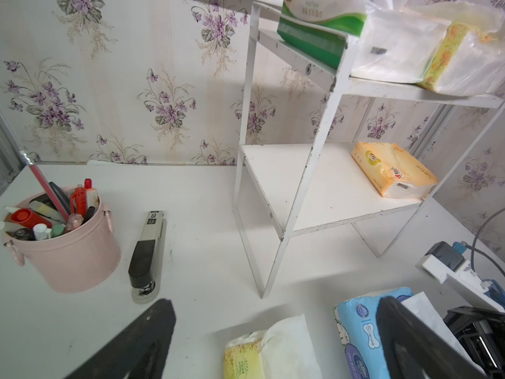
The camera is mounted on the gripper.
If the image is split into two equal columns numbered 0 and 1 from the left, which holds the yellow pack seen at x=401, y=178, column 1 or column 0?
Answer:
Column 1.
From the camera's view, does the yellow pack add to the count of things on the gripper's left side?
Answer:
No.
